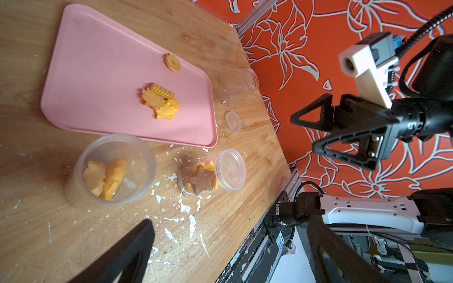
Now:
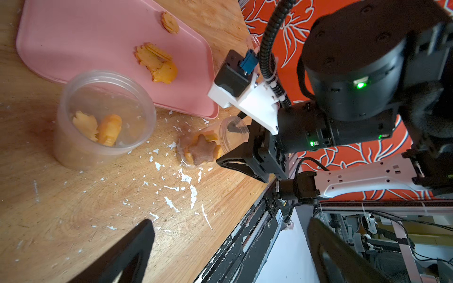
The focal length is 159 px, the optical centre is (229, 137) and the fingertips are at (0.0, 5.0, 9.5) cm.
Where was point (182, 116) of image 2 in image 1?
[183, 147]
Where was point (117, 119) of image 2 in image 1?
[122, 163]
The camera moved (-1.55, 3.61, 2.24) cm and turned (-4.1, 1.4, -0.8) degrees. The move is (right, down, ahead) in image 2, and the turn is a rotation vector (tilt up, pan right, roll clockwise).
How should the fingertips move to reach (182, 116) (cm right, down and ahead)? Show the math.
In image 1: (183, 147)
Lens distortion: small, but non-square pixels can throw off triangulation
Estimated depth ≈ 32.8 cm
Right of the camera ≈ -9.5 cm
Down from the camera ≈ -4.0 cm
From the fingertips = (right, down, depth) - fingertips = (-9.5, -4.0, 32.8) - (0.0, 5.0, 9.5) = (-9.5, -9.0, 23.3) cm
Would the fingertips close on that exact spot? no
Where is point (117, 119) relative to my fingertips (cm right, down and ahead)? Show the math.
In image 1: (122, 163)
Lens distortion: small, but non-square pixels can throw off triangulation
Estimated depth ≈ 18.6 cm
Right of the camera ≈ -13.2 cm
Down from the camera ≈ -1.9 cm
From the fingertips = (right, down, depth) - fingertips = (-13.2, -1.9, 18.6) - (0.0, 5.0, 9.5) = (-13.2, -6.9, 9.1) cm
Would the fingertips close on that exact spot? no
